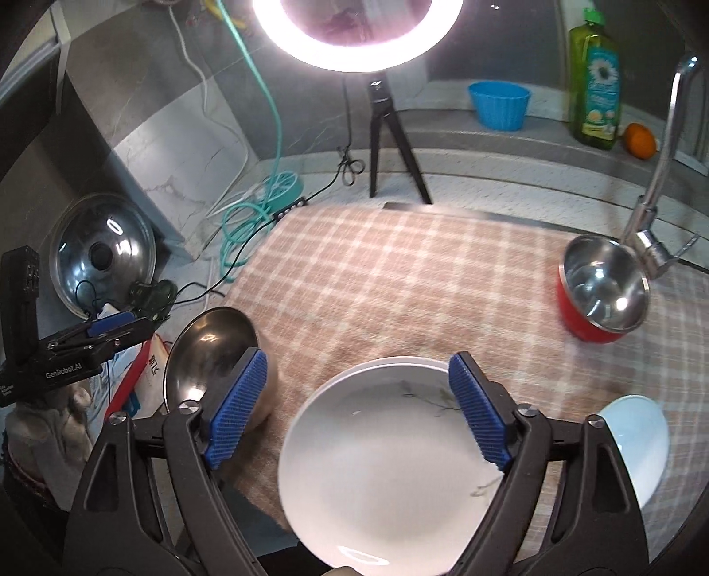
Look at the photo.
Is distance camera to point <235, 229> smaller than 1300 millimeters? Yes.
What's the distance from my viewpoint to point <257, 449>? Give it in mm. 240 millimeters from the camera.
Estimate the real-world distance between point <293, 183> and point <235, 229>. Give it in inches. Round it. It's about 6 inches.
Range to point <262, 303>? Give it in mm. It's about 357 millimeters away.
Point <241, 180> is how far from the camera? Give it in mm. Somewhere near 619 millimeters.
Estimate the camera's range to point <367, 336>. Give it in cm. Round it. About 28 centimeters.
